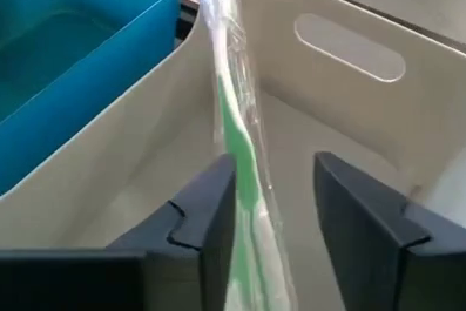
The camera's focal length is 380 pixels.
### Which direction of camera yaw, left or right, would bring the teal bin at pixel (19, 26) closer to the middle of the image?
Left

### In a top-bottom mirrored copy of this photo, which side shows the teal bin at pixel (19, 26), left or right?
Left

